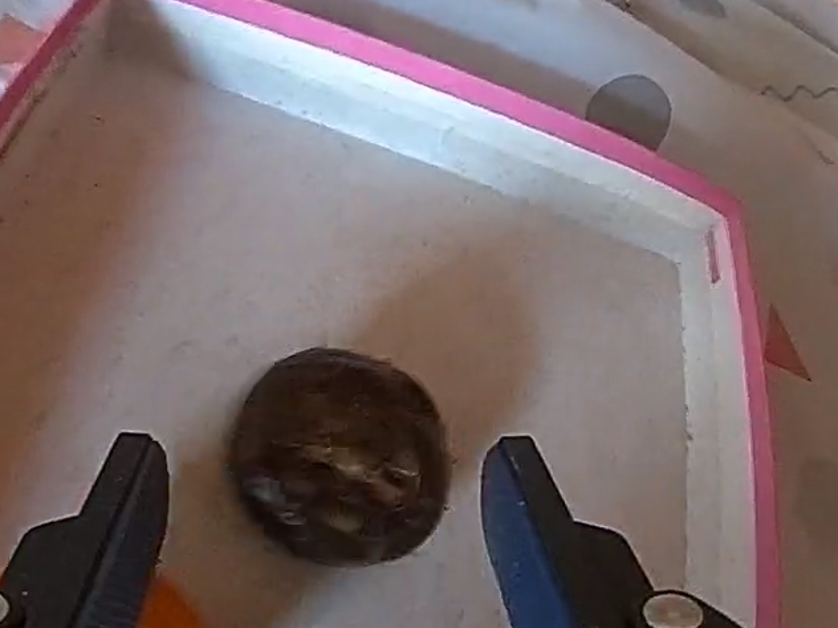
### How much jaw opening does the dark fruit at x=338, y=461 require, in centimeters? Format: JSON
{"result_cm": 4.1}

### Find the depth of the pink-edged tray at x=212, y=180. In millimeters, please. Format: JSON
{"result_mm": 204}

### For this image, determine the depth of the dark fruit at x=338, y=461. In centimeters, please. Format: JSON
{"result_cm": 14.0}

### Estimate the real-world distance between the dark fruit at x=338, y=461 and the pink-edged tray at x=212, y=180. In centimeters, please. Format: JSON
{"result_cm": 8.8}

